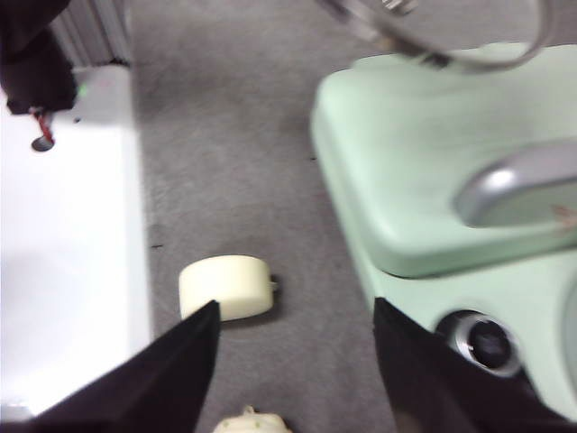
By my estimate, the point at (437, 117) is 28.7 cm from the camera.
In this image, the depth of the point at (395, 118) is roughly 28.4 cm.
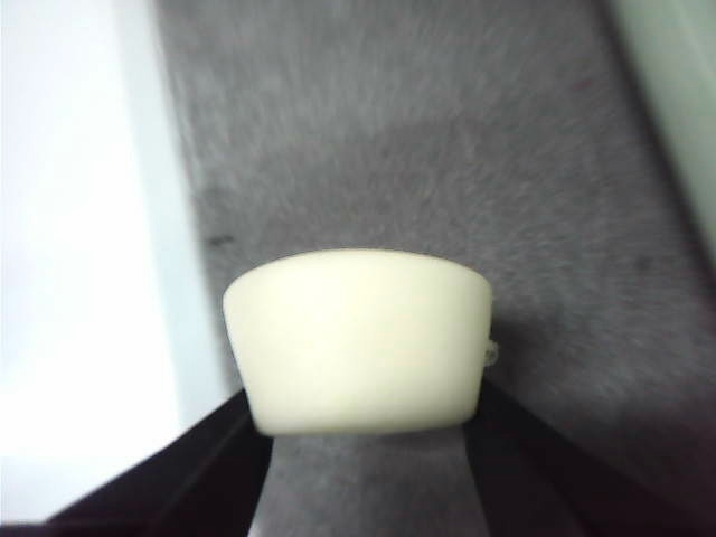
By my estimate, the point at (52, 135) is 19.3 cm from the camera.
In this image, the depth of the point at (57, 322) is roughly 17.6 cm.
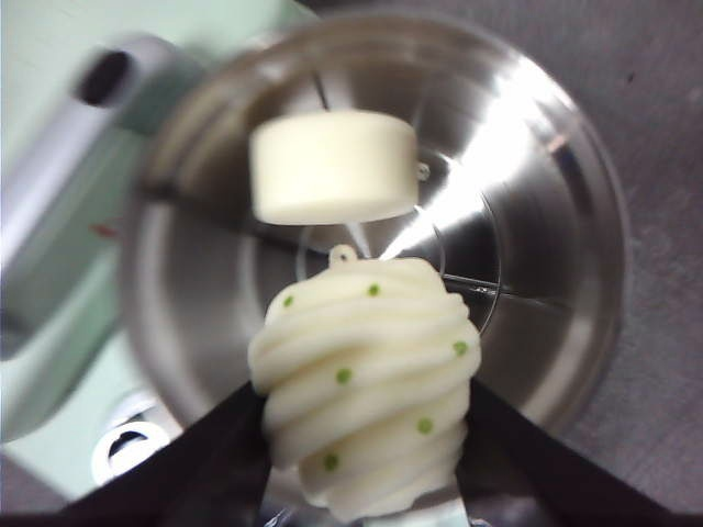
By my estimate, the point at (86, 143) is 17.5 cm from the camera.
In this image, the depth of the point at (557, 174) is roughly 16.5 cm.
